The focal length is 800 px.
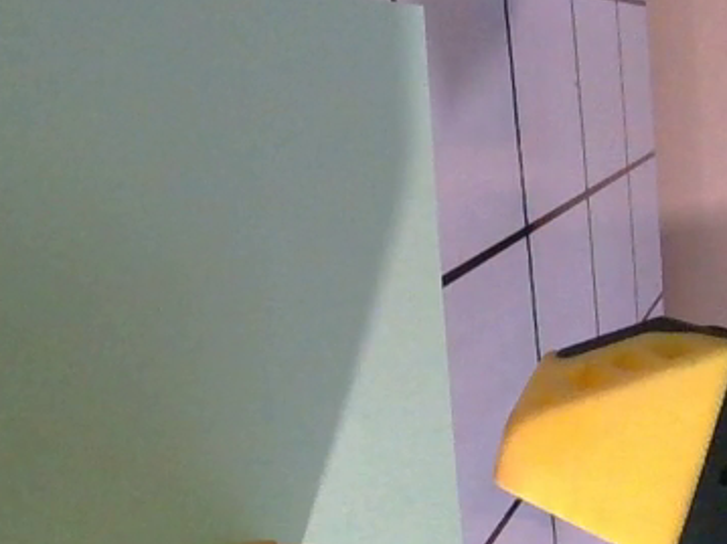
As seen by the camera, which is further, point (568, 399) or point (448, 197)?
point (448, 197)

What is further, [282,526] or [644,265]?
[644,265]

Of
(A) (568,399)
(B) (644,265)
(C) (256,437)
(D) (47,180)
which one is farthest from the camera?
(B) (644,265)

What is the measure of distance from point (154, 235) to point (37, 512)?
3.1 centimetres

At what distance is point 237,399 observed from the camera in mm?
95

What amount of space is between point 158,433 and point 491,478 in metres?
0.228

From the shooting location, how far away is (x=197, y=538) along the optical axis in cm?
8.8

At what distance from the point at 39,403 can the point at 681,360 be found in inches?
6.06

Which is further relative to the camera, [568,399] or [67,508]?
[568,399]

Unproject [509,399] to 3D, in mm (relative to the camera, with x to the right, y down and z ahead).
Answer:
(55, 49, 314)

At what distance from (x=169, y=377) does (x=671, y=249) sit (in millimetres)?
620

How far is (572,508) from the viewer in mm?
185

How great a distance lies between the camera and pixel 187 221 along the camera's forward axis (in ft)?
0.289

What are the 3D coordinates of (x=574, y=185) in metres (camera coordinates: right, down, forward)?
(0.100, -0.042, 0.402)

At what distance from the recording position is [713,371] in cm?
18.9

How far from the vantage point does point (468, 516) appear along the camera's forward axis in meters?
0.277

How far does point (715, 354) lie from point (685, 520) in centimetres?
4.1

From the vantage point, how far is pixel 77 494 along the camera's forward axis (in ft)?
0.250

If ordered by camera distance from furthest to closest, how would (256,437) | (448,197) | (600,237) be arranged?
(600,237)
(448,197)
(256,437)

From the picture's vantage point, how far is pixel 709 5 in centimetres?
60.4

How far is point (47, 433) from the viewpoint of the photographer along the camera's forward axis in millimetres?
74

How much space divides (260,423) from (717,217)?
604mm

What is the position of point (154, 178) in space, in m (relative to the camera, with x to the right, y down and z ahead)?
(-0.022, -0.010, 0.084)
